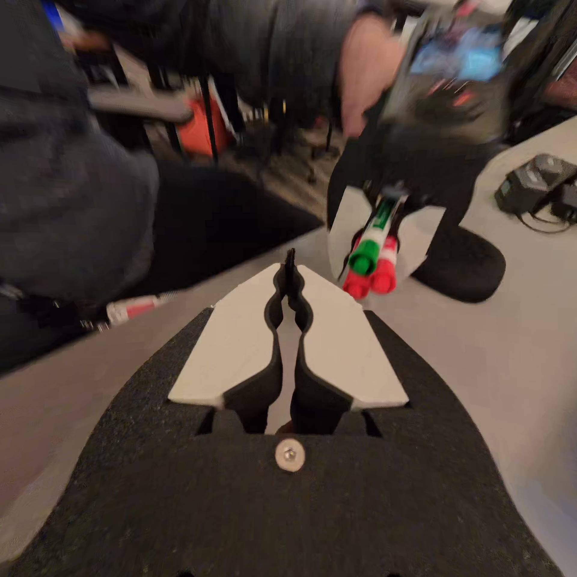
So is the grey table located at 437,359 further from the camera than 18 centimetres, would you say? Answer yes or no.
yes
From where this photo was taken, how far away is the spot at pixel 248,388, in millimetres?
Roughly 66 millimetres from the viewpoint.
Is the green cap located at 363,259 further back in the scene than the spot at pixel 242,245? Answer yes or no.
no
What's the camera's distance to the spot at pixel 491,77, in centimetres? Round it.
It's about 9 centimetres away.
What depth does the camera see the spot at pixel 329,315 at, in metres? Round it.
Close to 0.09 metres.
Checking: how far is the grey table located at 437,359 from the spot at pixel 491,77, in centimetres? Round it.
Looks like 22 centimetres.
